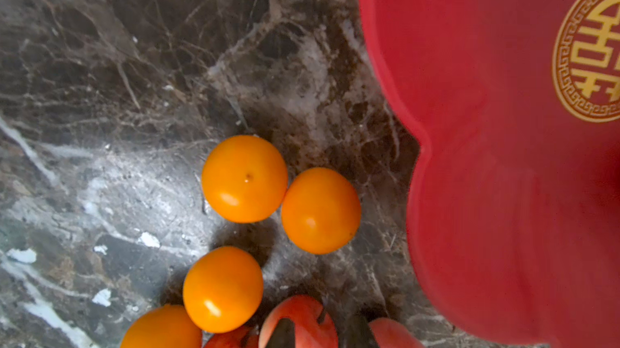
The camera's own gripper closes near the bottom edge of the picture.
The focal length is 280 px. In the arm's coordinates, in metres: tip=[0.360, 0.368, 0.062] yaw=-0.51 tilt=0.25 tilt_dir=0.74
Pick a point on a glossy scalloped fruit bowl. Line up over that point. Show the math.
Glossy scalloped fruit bowl: pixel (543, 263)
Going straight down, the gripper lands at: (314, 260)
Offset right in the image ~ 0.095 m
Offset up in the image ~ 0.012 m
Image right, in the arm's axes = (cos(yaw), sin(yaw)) = (cos(-0.51), sin(-0.51)) = (0.873, -0.488)
Image up, in the arm's axes = (-sin(yaw), cos(yaw)) = (0.488, 0.873)
Move = offset right * image right + offset up * image up = 0.095 * (0.873, -0.488) + 0.012 * (0.488, 0.873) = (0.089, -0.036) m
Goal = tip + move = (0.360, 0.368) + (0.089, -0.036) = (0.449, 0.332) m
Distance to move = sqrt(0.089**2 + (-0.036)**2) = 0.096 m
Already lined up (within 0.02 m)? 0.096 >= 0.02, so no
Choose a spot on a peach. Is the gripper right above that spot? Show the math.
Peach: pixel (301, 308)
Going straight down, the gripper lands at: (314, 260)
Offset right in the image ~ -0.008 m
Offset up in the image ~ -0.015 m
Image right, in the arm's axes = (cos(yaw), sin(yaw)) = (cos(-0.51), sin(-0.51)) = (0.873, -0.488)
Image up, in the arm's axes = (-sin(yaw), cos(yaw)) = (0.488, 0.873)
Move = offset right * image right + offset up * image up = -0.008 * (0.873, -0.488) + (-0.015) * (0.488, 0.873) = (-0.014, -0.009) m
Goal = tip + move = (0.360, 0.368) + (-0.014, -0.009) = (0.346, 0.359) m
Distance to move = sqrt((-0.014)**2 + (-0.009)**2) = 0.017 m
Lined up (within 0.02 m)? 0.017 < 0.02, so yes
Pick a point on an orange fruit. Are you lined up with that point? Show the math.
Orange fruit: pixel (243, 172)
Going straight down, the gripper lands at: (314, 260)
Offset right in the image ~ -0.028 m
Offset up in the image ~ 0.050 m
Image right, in the arm's axes = (cos(yaw), sin(yaw)) = (cos(-0.51), sin(-0.51)) = (0.873, -0.488)
Image up, in the arm's axes = (-sin(yaw), cos(yaw)) = (0.488, 0.873)
Move = offset right * image right + offset up * image up = -0.028 * (0.873, -0.488) + 0.050 * (0.488, 0.873) = (0.000, 0.057) m
Goal = tip + move = (0.360, 0.368) + (0.000, 0.057) = (0.360, 0.425) m
Distance to move = sqrt(0.000**2 + 0.057**2) = 0.057 m
Lined up (within 0.02 m)? 0.057 >= 0.02, so no
